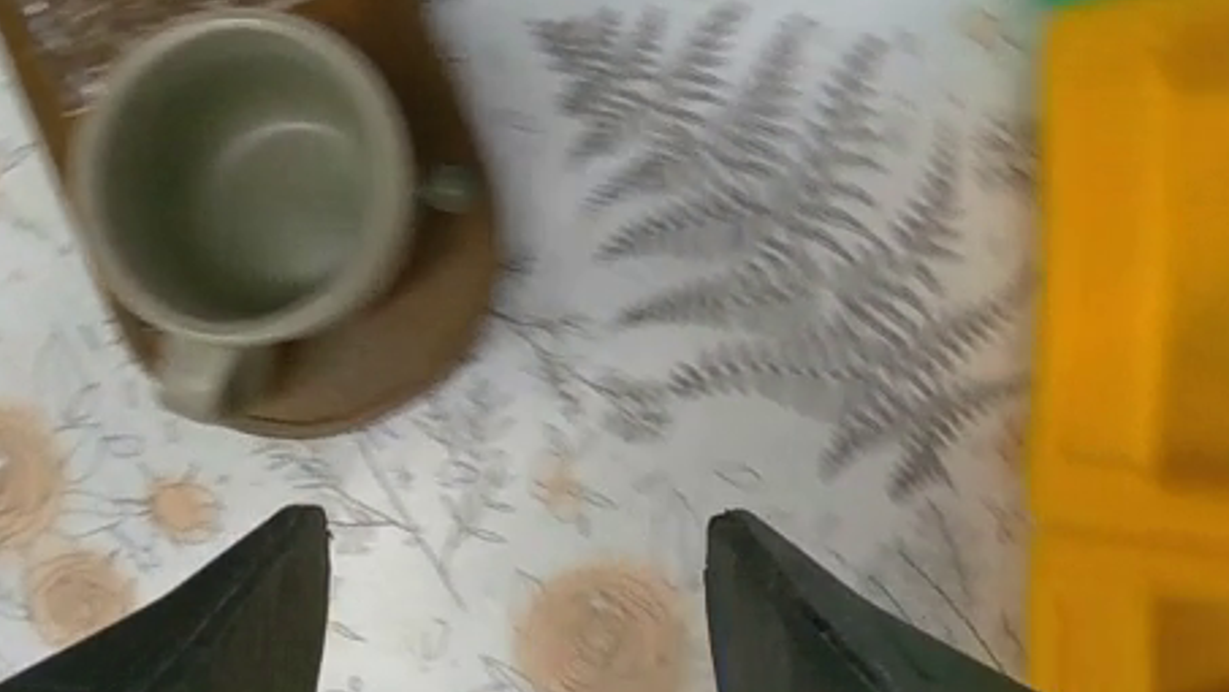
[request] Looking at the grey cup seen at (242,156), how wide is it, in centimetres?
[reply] The estimated width of the grey cup seen at (242,156) is 6.9 cm.
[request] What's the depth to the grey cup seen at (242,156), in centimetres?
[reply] The image puts the grey cup seen at (242,156) at a depth of 27.3 cm.
